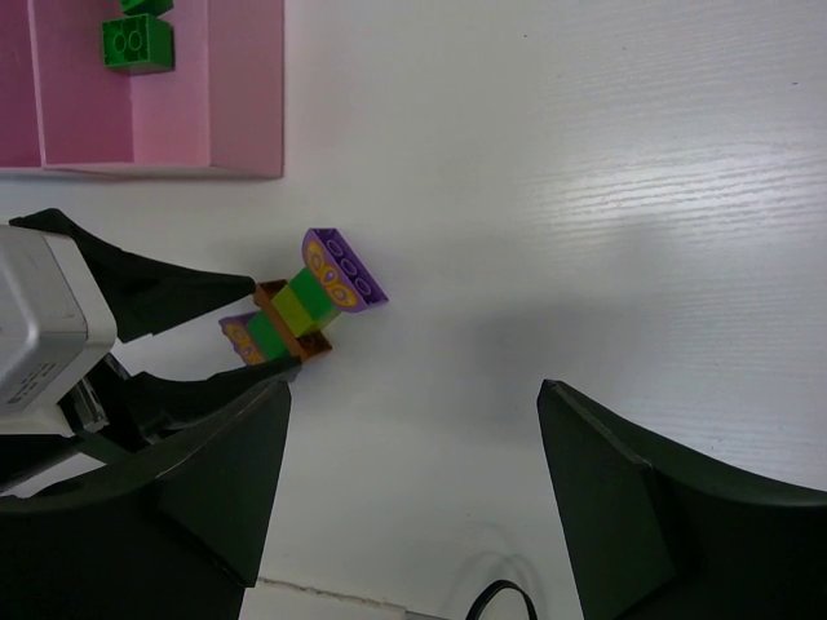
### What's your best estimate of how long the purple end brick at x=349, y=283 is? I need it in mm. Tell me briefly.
62 mm end to end.

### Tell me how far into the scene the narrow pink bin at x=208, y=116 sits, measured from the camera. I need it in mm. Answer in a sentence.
The depth is 287 mm.

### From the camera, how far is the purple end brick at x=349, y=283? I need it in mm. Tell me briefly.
315 mm.

